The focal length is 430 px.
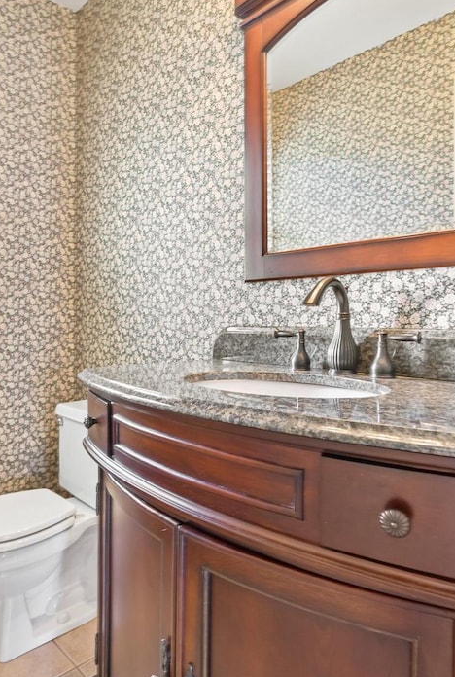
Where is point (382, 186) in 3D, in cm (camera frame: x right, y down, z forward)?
(38, -38, 112)

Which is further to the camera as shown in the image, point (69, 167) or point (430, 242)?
point (69, 167)

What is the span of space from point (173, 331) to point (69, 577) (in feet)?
3.29

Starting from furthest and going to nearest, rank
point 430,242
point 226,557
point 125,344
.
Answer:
1. point 125,344
2. point 430,242
3. point 226,557

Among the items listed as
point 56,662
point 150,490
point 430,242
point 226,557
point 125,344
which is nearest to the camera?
point 226,557

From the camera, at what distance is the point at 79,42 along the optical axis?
2.16 m

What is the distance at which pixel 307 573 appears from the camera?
0.57 m

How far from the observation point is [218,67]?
4.87 feet

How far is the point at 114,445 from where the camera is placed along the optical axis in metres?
0.90

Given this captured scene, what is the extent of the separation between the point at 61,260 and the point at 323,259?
1439 millimetres

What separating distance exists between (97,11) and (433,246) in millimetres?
1990

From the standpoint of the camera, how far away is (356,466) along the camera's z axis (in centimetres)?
52

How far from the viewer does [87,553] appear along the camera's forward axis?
1614 mm

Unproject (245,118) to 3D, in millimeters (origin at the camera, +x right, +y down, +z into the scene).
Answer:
(53, -689, 1384)

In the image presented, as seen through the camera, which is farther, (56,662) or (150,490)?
(56,662)

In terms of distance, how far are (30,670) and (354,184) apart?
181cm

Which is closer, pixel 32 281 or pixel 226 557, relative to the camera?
pixel 226 557

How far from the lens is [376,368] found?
3.39 feet

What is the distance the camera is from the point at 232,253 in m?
1.44

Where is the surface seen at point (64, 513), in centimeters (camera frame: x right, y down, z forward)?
(-58, 62, 149)

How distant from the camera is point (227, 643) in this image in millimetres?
666

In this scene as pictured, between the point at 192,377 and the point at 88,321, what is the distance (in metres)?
1.22

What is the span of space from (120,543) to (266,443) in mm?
549
